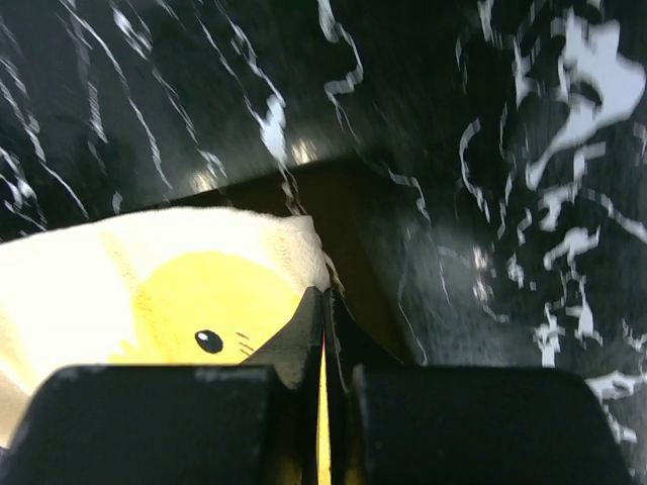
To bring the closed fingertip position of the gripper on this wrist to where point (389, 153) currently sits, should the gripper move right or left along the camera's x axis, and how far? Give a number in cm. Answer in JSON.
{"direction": "right", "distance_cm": 2.8}

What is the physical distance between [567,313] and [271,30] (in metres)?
0.177

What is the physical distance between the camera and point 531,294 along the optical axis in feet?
0.580

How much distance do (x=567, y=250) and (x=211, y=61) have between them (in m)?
0.173

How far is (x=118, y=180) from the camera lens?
0.217 metres

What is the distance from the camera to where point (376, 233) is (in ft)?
0.611

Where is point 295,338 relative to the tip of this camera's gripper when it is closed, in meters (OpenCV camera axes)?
(-0.006, 0.003, -0.053)

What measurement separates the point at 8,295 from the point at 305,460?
12.79 inches

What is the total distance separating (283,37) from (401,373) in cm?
16.1

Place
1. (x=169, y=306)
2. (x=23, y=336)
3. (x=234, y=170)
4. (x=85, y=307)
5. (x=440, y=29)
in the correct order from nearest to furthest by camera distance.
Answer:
(x=440, y=29)
(x=234, y=170)
(x=169, y=306)
(x=85, y=307)
(x=23, y=336)

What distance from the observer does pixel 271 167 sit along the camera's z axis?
0.187 m

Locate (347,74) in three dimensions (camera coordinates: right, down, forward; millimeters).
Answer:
(8, -70, 160)

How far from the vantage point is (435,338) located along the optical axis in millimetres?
202

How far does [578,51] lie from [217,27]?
0.139 meters

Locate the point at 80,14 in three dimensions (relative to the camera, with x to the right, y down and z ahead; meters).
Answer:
(-0.115, -0.108, 0.182)

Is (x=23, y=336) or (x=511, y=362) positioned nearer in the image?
(x=511, y=362)

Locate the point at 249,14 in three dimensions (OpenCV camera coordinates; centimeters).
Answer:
(-3.2, -9.5, 16.0)

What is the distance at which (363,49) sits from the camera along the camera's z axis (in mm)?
154

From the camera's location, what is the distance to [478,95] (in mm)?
149

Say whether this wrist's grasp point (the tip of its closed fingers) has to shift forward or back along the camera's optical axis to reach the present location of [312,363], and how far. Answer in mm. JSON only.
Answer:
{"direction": "back", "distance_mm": 66}

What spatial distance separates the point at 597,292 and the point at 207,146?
7.42 inches

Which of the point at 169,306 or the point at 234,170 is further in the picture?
the point at 169,306

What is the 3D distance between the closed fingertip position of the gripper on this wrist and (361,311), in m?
0.063

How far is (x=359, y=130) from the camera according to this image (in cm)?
16.8

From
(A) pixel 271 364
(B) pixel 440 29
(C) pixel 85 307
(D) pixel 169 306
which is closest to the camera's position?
(A) pixel 271 364

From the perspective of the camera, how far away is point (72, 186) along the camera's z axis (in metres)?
0.229

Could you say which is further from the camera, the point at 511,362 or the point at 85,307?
the point at 85,307
